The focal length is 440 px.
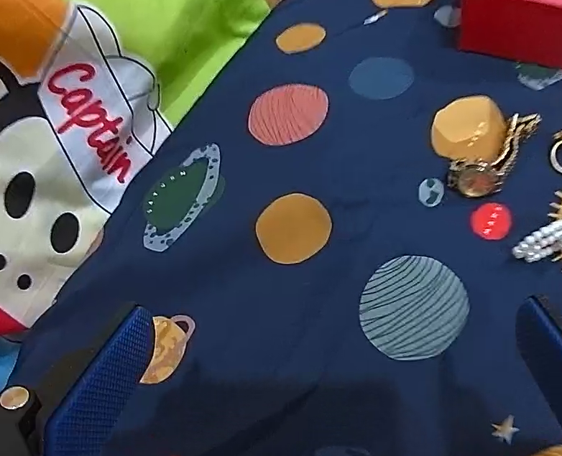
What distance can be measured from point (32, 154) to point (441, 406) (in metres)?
0.238

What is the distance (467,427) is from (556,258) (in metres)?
0.089

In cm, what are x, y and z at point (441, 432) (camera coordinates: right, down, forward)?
(6.1, 8.4, 15.5)

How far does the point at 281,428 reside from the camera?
17.1 centimetres

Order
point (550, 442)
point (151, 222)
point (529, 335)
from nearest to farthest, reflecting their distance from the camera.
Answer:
point (529, 335) → point (550, 442) → point (151, 222)

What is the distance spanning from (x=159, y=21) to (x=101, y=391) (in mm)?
227

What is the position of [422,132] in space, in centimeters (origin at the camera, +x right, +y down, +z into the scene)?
(7.6, -5.1, 22.7)

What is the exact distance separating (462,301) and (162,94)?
21.8cm

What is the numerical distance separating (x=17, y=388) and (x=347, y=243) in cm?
15.9

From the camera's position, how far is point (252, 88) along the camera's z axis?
275 mm

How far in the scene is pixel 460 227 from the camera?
0.197 meters

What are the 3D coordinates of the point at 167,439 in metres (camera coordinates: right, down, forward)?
(-0.052, 0.095, 0.178)

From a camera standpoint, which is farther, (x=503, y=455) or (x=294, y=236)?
(x=294, y=236)

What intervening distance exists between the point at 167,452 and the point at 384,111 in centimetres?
21.0

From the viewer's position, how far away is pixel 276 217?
0.220 meters

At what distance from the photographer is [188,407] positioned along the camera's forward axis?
0.183m

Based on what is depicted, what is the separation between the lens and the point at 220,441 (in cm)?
17.3

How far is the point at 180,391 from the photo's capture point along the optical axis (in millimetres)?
188

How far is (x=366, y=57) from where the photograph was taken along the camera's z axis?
0.267 meters

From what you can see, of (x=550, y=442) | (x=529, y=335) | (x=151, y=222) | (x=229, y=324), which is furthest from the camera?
(x=151, y=222)

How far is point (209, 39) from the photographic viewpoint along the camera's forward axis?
29.0cm

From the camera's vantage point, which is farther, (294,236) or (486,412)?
(294,236)

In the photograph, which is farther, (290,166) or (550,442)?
(290,166)
